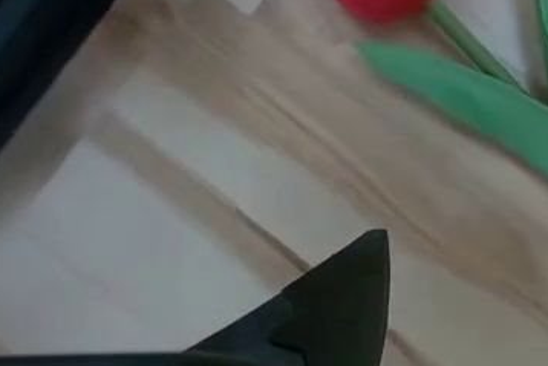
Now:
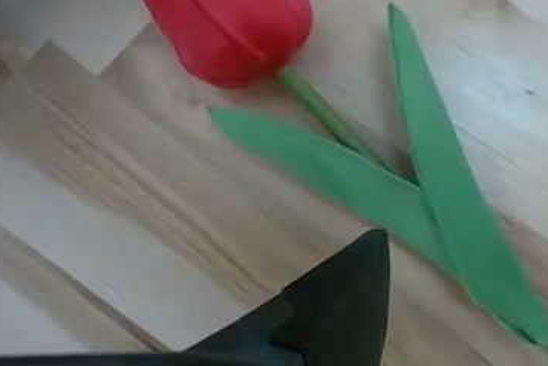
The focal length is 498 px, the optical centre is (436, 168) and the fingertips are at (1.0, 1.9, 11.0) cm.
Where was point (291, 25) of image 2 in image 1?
out of view
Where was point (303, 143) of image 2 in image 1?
[452, 74]
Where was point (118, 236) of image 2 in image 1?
[272, 168]
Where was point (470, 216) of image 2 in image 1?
out of view
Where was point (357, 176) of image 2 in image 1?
[506, 108]
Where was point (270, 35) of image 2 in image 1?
out of view
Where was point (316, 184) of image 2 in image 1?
[463, 117]
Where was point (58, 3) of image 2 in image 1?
out of view
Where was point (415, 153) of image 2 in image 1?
out of view
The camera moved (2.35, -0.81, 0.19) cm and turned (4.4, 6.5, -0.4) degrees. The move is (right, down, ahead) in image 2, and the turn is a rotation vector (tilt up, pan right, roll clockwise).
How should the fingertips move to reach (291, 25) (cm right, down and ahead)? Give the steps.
Same point in image 1: out of view, so can't triangulate
Depth by eye ≈ 12.0 cm
Right of the camera = (x - centre x) · depth / focal length = (291 - 436) · 12.0 / 498 = -3.5 cm
Down from the camera = (y - centre y) · depth / focal length = (25 - 168) · 12.0 / 498 = -3.4 cm
From the fingertips = (right, down, depth) - fingertips = (-3.5, -3.4, 12.0) - (1.0, 1.9, 11.0) = (-4.5, -5.3, 1.0) cm
Between the fingers? no
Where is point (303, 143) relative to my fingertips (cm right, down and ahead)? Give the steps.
Same point in image 1: (452, 74)
Lens distortion: small
Corrected for the turn = (452, 74) rotated by (-4.4, -6.5, 0.4) degrees = (396, 113)
Shift in x = 396 - 303 = 93 px
Pixels from centre = 396 - 436 = -40 px
Depth = (focal length · move right - pixels from centre · move ahead) / shift = (498 · 2.35 - (-40) · 0.19) / 93 = (1170.3 - (-7.6)) / 93 = 1177.9 / 93 = 12.7 cm
Right of the camera = (x - centre x) · depth / focal length = (303 - 436) · 12.7 / 498 = -3.4 cm
Down from the camera = (y - centre y) · depth / focal length = (143 - 168) · 12.7 / 498 = -0.6 cm
From the fingertips = (right, down, depth) - fingertips = (-3.4, -0.6, 12.7) - (1.0, 1.9, 11.0) = (-4.4, -2.5, 1.7) cm
Between the fingers? no
